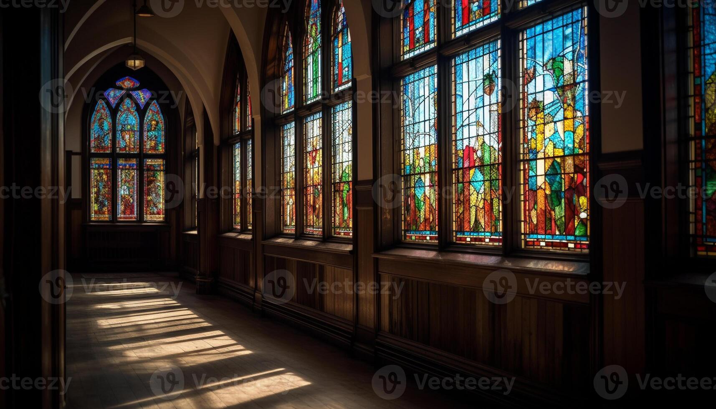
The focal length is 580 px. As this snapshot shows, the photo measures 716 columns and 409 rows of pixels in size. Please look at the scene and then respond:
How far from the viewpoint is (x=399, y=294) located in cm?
491

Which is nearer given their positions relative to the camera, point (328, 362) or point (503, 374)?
point (503, 374)

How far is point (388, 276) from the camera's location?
5.04 meters

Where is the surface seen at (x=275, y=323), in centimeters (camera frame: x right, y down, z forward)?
(-102, 148, 721)

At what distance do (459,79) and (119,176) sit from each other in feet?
37.9

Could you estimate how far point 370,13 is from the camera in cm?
529

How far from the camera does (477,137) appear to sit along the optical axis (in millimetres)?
4297

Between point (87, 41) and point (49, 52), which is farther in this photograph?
point (87, 41)

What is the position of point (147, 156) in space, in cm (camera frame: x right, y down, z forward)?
(-513, -117, 1415)

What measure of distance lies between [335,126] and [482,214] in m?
2.54

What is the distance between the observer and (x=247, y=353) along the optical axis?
18.2ft

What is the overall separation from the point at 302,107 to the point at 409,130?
2227mm

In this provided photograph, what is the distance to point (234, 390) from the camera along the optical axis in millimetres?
4367

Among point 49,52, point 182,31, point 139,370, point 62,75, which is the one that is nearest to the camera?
point 49,52

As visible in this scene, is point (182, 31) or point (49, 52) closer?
point (49, 52)

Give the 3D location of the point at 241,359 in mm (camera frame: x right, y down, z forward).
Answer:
(-1073, 1424, 5328)

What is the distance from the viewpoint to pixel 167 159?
14.2 metres

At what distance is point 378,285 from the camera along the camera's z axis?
5172 mm

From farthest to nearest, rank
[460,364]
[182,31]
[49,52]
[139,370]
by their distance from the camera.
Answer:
[182,31] → [139,370] → [460,364] → [49,52]

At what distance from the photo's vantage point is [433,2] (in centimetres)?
476

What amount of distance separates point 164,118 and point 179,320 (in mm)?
8019

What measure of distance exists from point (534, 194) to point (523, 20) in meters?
1.14

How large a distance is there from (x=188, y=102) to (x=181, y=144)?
1080mm
